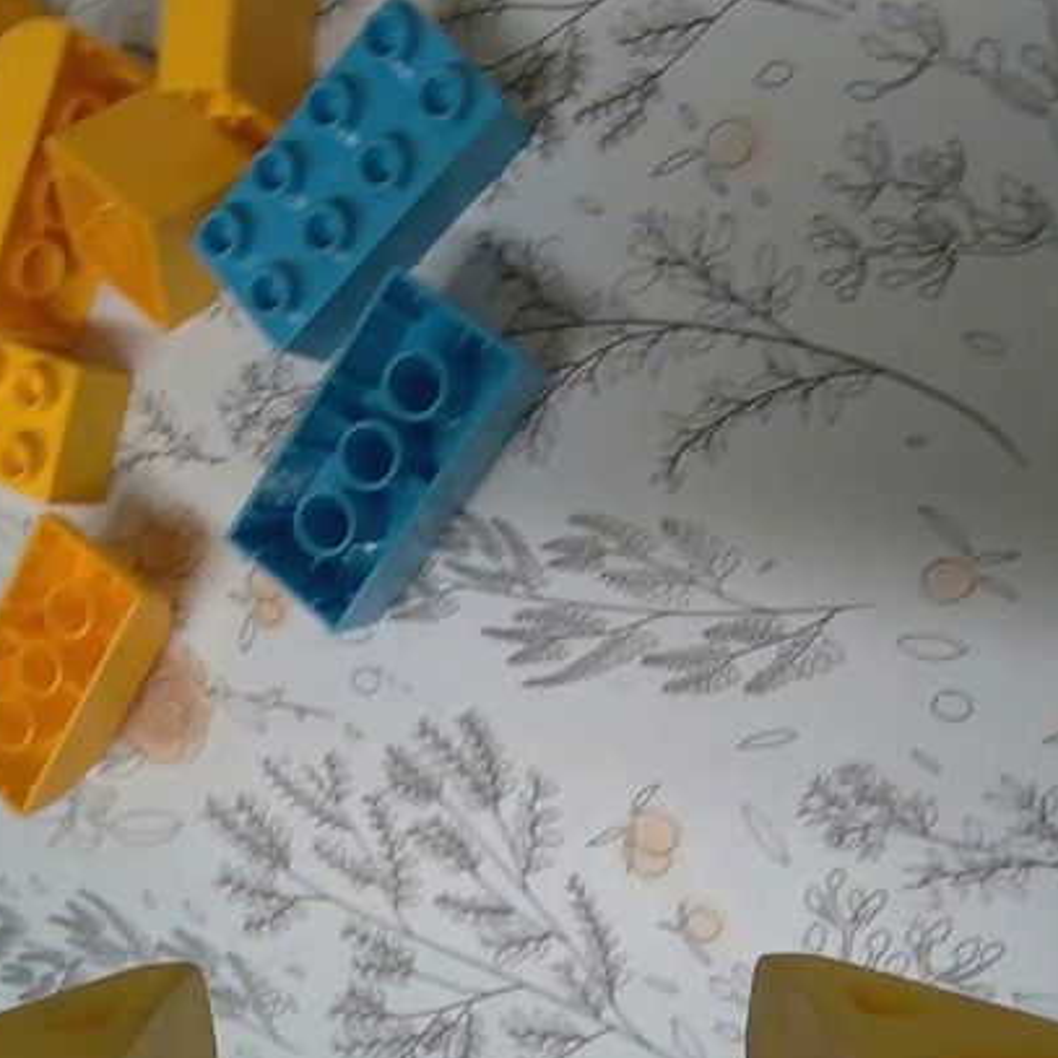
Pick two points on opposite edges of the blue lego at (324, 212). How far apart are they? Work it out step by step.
Physical size ~ 6.1 cm
Endpoints: (242, 301), (468, 60)
Size in the image = sqrt((468 - 242)**2 + (301 - 60)**2) = 330 px
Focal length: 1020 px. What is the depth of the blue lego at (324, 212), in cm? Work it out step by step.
Distance = focal length * physical size / size in the image = 1020 * 6.1 / 330 = 18.9 cm
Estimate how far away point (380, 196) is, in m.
0.191
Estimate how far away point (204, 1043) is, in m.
0.092
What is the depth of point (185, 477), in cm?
23.4
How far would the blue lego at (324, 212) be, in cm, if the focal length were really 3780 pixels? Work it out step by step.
Distance = focal length * physical size / size in the image = 3780 * 6.1 / 330 = 69.9 cm
